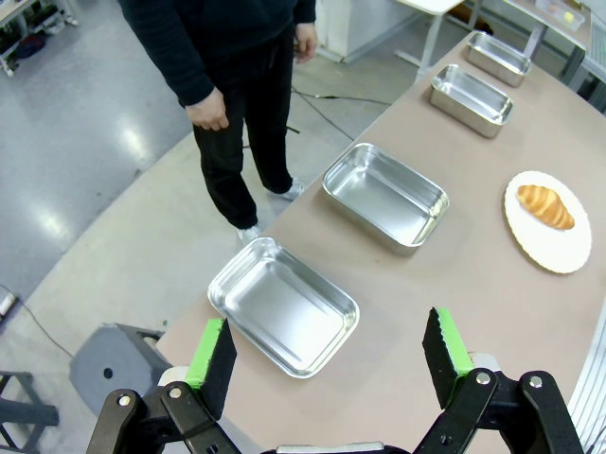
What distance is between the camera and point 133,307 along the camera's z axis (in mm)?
1403

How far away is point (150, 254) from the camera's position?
59.73 inches

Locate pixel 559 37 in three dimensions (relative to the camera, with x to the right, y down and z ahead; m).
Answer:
(2.506, -1.909, 2.280)

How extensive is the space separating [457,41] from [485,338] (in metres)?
2.732

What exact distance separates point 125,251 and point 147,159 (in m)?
0.559

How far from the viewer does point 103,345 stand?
0.880m

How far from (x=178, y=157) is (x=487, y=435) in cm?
181.6

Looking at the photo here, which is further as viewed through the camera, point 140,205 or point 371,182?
point 140,205

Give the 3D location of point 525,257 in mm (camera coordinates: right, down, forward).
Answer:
(397, 46, 523)

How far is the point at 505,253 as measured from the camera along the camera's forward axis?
52.8 centimetres

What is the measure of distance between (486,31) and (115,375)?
341.6 cm

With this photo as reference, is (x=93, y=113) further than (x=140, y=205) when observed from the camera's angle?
Yes

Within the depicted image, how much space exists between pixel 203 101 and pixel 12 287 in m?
1.696

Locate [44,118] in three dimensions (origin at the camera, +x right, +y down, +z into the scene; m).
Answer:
(-1.998, -0.876, 2.011)

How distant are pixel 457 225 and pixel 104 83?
261.8 centimetres

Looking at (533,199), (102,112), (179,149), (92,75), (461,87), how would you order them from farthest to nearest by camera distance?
1. (92,75)
2. (102,112)
3. (179,149)
4. (461,87)
5. (533,199)

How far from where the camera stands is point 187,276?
147.3 cm

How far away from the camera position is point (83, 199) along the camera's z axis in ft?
5.458

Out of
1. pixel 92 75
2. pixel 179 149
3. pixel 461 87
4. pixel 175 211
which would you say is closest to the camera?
pixel 461 87

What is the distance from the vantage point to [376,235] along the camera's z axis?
52.2cm

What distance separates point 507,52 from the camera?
29.86 inches

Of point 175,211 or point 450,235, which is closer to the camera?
point 450,235

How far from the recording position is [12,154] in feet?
6.114
